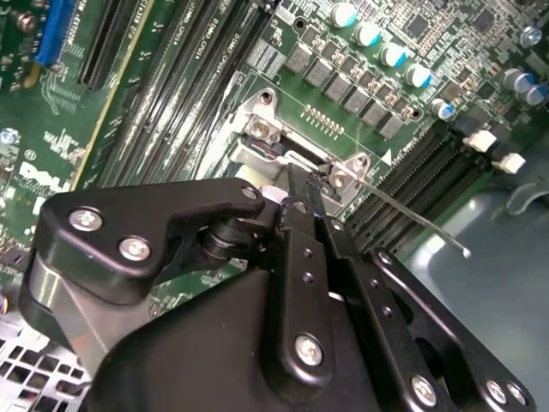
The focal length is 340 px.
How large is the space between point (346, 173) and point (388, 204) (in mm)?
32

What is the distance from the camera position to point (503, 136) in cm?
14.9

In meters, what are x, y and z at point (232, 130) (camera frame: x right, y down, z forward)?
(-0.019, -0.034, 0.158)

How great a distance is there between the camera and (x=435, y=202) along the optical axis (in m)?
0.178

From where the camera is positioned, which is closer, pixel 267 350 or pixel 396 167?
pixel 267 350

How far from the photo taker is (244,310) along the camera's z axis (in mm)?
73

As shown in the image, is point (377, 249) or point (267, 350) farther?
point (377, 249)

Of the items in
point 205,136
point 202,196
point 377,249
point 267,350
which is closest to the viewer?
point 267,350

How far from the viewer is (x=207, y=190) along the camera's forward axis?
10.2 cm

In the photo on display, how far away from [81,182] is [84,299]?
3.69 inches

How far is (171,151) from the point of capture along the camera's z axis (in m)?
0.163

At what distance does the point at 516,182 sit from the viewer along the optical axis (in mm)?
162

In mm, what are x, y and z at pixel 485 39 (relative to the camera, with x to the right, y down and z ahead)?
(89, -69, 140)

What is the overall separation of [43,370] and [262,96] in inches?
9.96

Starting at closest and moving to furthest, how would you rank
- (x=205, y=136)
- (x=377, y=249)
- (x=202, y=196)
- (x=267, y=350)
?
(x=267, y=350), (x=202, y=196), (x=377, y=249), (x=205, y=136)

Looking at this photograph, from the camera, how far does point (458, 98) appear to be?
0.152 meters

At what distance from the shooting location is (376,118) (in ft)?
0.491

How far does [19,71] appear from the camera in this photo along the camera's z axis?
0.423ft

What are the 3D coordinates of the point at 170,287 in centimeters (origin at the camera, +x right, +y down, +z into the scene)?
(-6.4, 5.2, 21.1)

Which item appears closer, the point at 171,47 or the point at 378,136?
the point at 171,47

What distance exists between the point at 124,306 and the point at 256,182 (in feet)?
0.330

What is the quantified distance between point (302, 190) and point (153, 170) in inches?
3.01

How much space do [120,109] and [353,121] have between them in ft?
0.333
